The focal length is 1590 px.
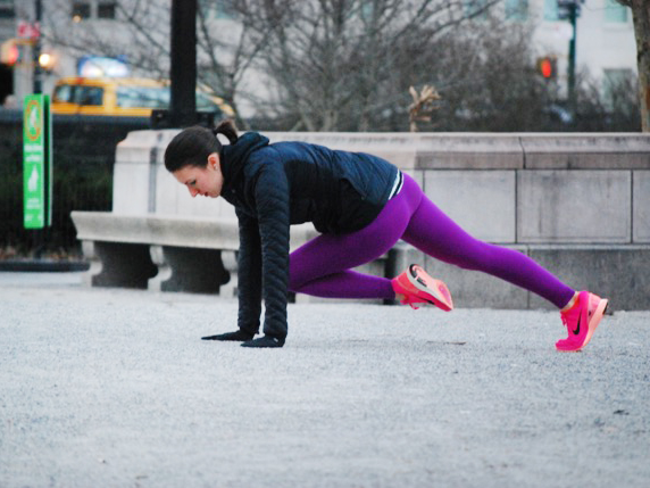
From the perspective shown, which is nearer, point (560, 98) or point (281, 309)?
point (281, 309)

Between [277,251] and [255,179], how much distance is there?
1.06 feet

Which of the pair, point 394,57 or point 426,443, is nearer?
point 426,443

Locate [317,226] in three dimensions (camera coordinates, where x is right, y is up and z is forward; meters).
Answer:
(-0.03, 0.08, 7.15)

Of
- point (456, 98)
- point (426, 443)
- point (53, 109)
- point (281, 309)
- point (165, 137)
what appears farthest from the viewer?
point (53, 109)

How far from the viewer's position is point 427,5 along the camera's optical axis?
54.3ft

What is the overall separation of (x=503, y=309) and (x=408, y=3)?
257 inches

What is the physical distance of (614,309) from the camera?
10.4 metres

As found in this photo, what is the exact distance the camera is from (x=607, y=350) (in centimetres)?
755

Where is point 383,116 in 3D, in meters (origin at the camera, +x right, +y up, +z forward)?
(0.65, 1.42, 17.77)

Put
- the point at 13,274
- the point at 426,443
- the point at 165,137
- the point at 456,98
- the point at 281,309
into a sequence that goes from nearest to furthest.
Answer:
1. the point at 426,443
2. the point at 281,309
3. the point at 165,137
4. the point at 13,274
5. the point at 456,98

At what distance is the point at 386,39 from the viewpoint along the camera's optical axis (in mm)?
16298

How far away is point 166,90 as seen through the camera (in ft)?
80.4

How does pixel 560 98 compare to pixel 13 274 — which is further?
pixel 560 98

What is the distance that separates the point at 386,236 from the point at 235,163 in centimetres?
75

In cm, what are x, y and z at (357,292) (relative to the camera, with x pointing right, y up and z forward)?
(15, -23, 731)

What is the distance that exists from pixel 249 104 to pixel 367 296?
10.4 metres

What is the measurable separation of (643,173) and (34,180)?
6.94 m

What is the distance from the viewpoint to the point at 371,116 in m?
17.2

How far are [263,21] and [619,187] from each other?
6.22 m

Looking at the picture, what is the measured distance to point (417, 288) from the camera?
7083mm

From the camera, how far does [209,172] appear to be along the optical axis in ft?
21.9

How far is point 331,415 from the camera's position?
5.53 metres
